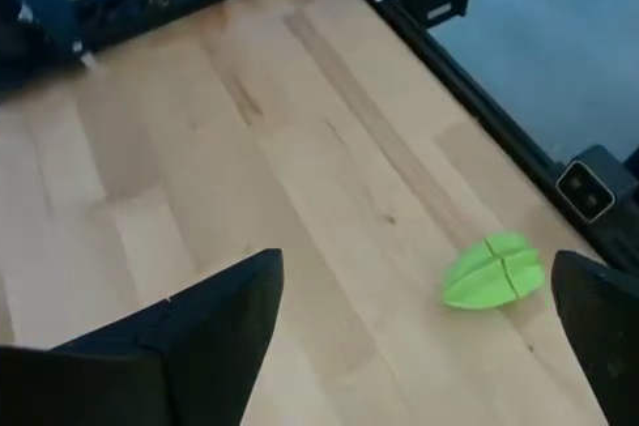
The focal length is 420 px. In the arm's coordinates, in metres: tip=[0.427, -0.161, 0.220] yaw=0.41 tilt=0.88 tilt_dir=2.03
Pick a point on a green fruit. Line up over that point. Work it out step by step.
Green fruit: at (493, 271)
Where the gripper would land: (414, 381)
Gap right in the image ≈ 0.059 m
Gap up in the image ≈ 0.069 m
Image right, in the arm's axes = (cos(yaw), sin(yaw)) = (cos(0.41), sin(0.41)) = (0.917, 0.399)
Image up, in the arm's axes = (-sin(yaw), cos(yaw)) = (-0.399, 0.917)
Move = gap right × image right + gap up × image up = 0.059 × (0.917, 0.399) + 0.069 × (-0.399, 0.917) = (0.027, 0.087) m
Goal = tip + move = (0.427, -0.161) + (0.027, 0.087) = (0.454, -0.074) m
Distance to move = √(0.027² + 0.087²) = 0.091 m
Lined up to begin with (within 0.02 m)? 0.091 ≥ 0.02, so no
